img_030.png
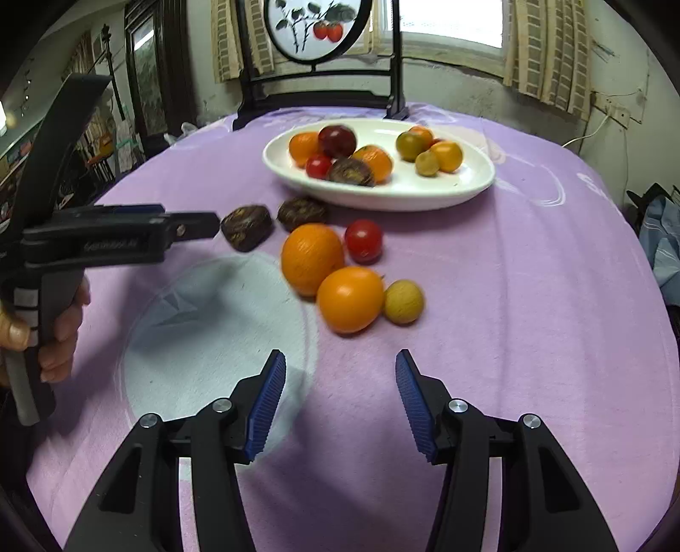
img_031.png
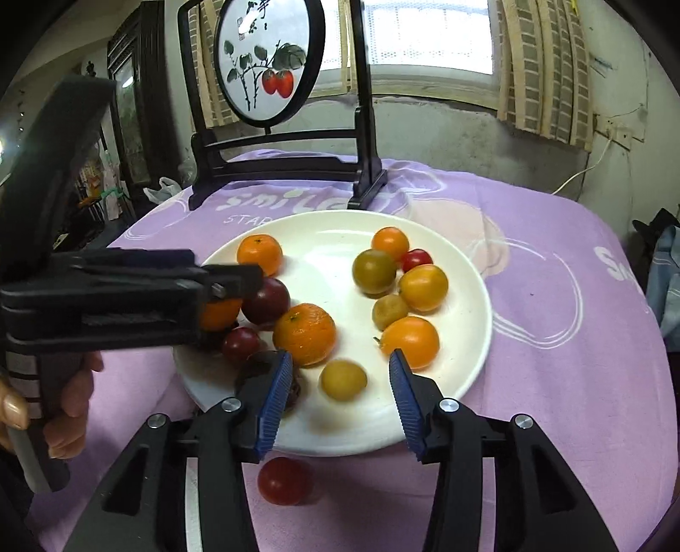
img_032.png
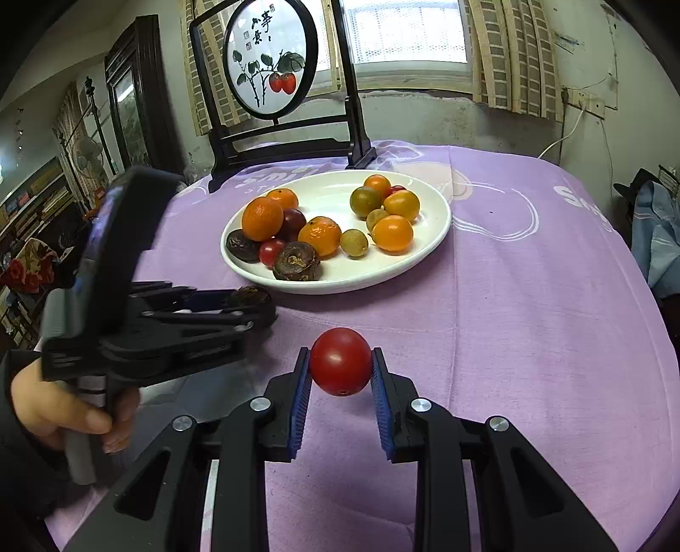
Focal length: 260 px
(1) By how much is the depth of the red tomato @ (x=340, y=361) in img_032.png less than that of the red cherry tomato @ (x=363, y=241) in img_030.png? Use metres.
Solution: 0.074 m
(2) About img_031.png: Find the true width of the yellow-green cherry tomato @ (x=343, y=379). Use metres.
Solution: 0.028 m
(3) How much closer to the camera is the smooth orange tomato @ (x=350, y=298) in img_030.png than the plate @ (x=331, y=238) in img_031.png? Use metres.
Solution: 0.152 m
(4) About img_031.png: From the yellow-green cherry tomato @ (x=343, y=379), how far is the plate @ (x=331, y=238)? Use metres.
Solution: 0.175 m
